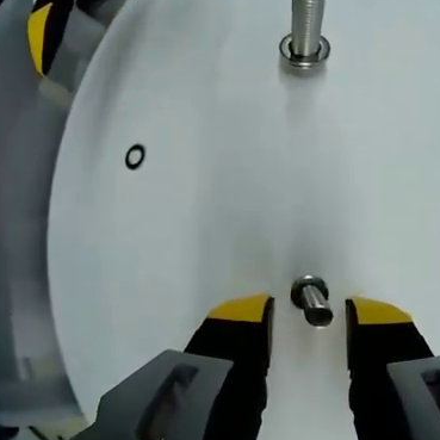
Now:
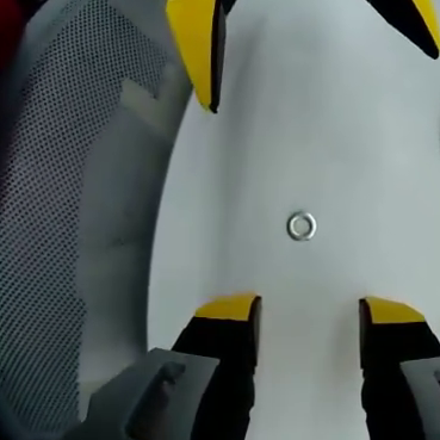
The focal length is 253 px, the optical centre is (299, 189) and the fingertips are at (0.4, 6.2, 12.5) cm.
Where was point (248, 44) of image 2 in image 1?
[131, 24]
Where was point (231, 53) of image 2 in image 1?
[119, 31]
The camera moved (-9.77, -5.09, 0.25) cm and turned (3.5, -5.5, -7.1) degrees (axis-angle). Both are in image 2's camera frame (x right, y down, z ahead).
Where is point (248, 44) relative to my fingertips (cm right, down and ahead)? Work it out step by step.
Match in image 1: (131, 24)
Lens distortion: too large to triangulate
Estimated depth ≈ 22.3 cm
Right of the camera ≈ -5.2 cm
Down from the camera ≈ -14.6 cm
Offset = (right, down, depth) - fingertips = (-5.2, -14.6, 22.3) - (0.4, 6.2, 12.5) = (-5.6, -20.8, 9.8) cm
Between the fingers? no
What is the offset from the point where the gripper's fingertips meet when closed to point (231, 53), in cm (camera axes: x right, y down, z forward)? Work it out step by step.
Match in image 1: (119, 31)
Lens distortion: too large to triangulate
Estimated depth ≈ 22.1 cm
Right of the camera ≈ -6.8 cm
Down from the camera ≈ -13.6 cm
Offset = (right, down, depth) - fingertips = (-6.8, -13.6, 22.1) - (0.4, 6.2, 12.5) = (-7.2, -19.8, 9.6) cm
Between the fingers? no
